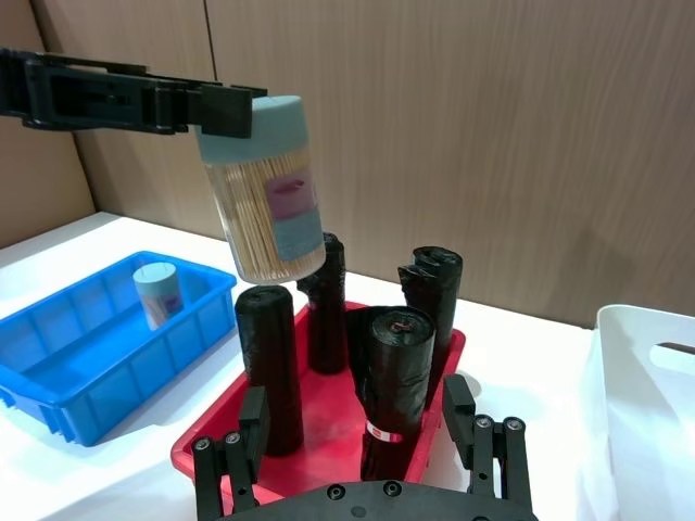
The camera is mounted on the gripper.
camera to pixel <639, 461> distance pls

The camera is 38.3 cm from pixel <639, 461>.

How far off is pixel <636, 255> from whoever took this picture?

Maybe 49.3 cm.

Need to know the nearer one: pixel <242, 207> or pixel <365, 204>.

Pretty sure it's pixel <242, 207>.

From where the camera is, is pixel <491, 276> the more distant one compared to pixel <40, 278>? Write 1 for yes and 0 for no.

0

